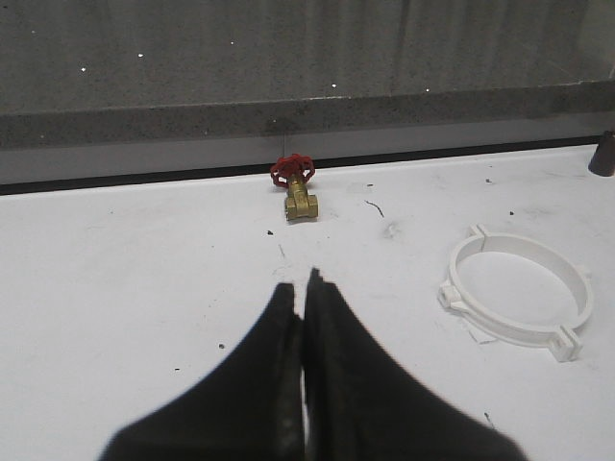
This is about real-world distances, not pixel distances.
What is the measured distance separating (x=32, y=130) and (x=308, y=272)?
323 mm

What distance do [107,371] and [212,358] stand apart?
0.079 meters

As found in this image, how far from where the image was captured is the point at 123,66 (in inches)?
22.93

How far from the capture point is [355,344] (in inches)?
3.51

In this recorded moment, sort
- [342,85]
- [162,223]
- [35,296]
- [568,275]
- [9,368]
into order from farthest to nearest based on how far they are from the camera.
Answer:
[342,85] > [162,223] > [568,275] > [35,296] > [9,368]

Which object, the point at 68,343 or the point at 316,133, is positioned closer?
the point at 68,343

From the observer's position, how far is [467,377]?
14.35 inches

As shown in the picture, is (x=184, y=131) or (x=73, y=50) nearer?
(x=184, y=131)

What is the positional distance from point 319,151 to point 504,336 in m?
0.302

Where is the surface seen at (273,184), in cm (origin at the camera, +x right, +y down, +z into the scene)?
(-4.2, -2.9, 56.1)

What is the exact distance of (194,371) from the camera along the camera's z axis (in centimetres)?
36.3

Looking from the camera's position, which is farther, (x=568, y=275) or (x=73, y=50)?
(x=73, y=50)

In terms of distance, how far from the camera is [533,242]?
465mm

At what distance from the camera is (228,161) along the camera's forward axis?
0.573m

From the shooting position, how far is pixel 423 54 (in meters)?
0.652

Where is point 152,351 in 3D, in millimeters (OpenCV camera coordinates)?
(-123, 112, 375)

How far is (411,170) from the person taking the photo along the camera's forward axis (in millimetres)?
594

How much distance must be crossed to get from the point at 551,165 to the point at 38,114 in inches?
23.67

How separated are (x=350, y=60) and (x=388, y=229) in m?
0.249

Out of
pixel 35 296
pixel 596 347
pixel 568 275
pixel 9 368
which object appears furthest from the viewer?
pixel 568 275

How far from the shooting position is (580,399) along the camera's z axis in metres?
0.353

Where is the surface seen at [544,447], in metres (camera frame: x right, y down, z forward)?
(0.161, 0.162, 0.324)

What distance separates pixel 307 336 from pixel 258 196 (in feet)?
1.412
